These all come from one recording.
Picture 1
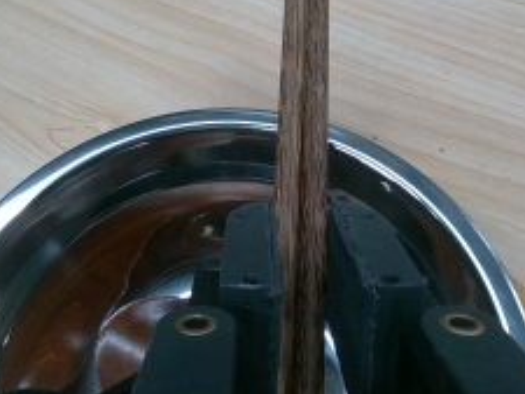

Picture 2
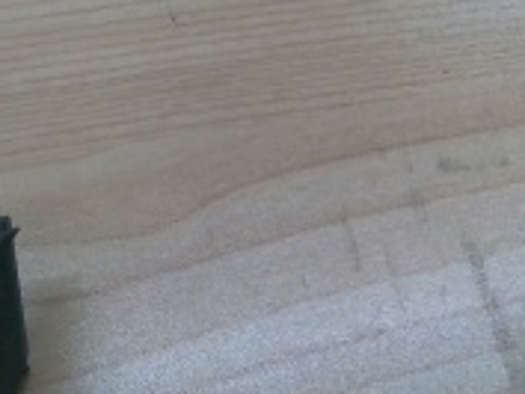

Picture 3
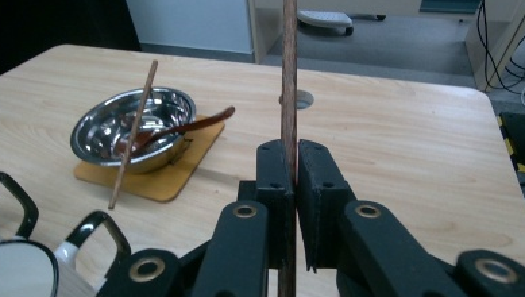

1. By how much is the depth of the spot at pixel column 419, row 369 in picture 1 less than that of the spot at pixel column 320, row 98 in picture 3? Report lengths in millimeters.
345
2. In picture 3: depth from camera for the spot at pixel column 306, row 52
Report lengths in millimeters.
1754
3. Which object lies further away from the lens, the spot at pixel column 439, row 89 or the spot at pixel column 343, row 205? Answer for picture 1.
spot at pixel column 439, row 89
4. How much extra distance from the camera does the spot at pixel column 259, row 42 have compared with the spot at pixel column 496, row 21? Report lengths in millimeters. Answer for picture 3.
485
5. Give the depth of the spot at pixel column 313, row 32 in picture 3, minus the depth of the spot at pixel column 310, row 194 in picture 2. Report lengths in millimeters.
1853
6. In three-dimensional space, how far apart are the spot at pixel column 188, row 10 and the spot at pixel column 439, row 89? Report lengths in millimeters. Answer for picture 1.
123
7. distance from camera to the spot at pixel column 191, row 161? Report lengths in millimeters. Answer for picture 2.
113
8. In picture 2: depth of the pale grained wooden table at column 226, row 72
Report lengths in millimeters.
122
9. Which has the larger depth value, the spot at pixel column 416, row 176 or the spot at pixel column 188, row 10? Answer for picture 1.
spot at pixel column 188, row 10
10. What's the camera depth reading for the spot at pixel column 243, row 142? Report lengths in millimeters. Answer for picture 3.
361
